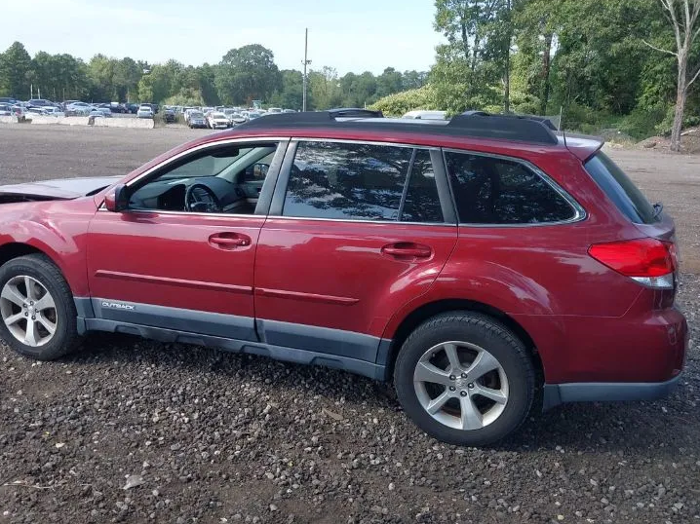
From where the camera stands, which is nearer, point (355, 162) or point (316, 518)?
point (316, 518)

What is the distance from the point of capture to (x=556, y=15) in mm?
41705

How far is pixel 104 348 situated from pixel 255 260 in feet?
5.56

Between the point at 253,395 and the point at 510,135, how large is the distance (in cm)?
222

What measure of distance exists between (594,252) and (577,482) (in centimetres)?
117

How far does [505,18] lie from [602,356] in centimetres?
4259

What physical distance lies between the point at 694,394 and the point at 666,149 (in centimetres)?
3467

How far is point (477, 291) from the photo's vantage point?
3.70 meters

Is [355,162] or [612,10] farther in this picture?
[612,10]

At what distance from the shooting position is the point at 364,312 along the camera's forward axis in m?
3.97

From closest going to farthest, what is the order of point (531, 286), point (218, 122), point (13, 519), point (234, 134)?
point (13, 519)
point (531, 286)
point (234, 134)
point (218, 122)

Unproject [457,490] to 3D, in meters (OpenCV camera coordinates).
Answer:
(0.53, 1.13, 3.50)

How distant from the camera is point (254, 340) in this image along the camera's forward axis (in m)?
4.30

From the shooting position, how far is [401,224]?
3909 millimetres

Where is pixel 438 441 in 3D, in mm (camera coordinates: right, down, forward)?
(494, 1009, 3955)

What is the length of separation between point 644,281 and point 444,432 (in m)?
1.32

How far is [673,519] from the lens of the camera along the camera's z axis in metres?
3.30

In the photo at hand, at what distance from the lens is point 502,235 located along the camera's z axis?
3.72m

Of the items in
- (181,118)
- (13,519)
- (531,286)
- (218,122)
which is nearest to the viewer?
(13,519)

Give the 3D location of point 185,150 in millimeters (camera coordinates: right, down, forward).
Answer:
(-1055, -717, 4457)

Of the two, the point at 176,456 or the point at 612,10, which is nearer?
the point at 176,456

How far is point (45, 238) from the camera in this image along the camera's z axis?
470 cm

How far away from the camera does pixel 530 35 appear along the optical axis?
4343 cm
